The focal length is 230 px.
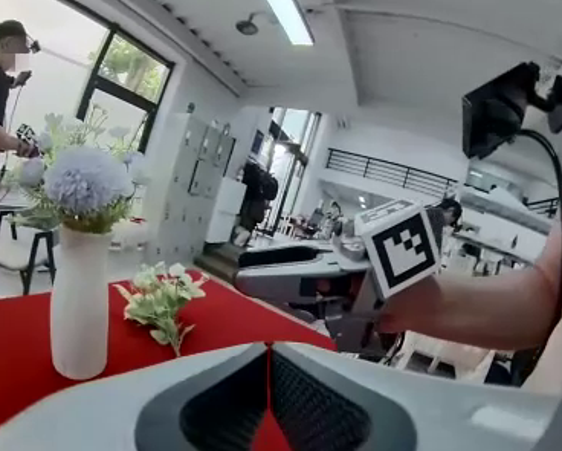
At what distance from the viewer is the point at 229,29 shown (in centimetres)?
214.1

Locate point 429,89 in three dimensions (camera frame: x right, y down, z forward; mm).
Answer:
(1706, -1551, 2176)

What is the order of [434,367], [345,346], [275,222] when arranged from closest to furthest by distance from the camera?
[345,346]
[434,367]
[275,222]

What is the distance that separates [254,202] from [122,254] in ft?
7.325

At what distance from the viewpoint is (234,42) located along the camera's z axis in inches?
93.37

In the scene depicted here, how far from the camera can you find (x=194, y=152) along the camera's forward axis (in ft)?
8.557

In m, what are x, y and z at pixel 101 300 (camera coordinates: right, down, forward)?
(-0.253, 0.106, 0.266)

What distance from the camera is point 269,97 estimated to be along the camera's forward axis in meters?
3.325

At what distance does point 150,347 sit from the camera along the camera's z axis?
389 mm

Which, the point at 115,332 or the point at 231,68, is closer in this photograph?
the point at 115,332

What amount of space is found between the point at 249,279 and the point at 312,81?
3.392 m

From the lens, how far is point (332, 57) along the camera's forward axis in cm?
224.6

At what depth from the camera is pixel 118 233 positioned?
2230 millimetres

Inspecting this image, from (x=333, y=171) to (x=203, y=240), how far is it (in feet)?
11.565

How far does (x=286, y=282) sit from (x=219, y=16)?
2.942 m

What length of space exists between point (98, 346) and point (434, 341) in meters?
1.780

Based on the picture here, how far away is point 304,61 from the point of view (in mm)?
2483

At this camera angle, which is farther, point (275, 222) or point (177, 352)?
point (275, 222)

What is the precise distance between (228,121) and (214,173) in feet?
3.546

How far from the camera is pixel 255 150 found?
4188mm

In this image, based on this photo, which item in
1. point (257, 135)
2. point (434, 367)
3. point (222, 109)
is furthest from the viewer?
point (257, 135)

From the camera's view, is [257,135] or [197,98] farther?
[257,135]

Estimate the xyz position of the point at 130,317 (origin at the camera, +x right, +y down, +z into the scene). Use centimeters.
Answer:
(-32.6, 20.0, 42.6)
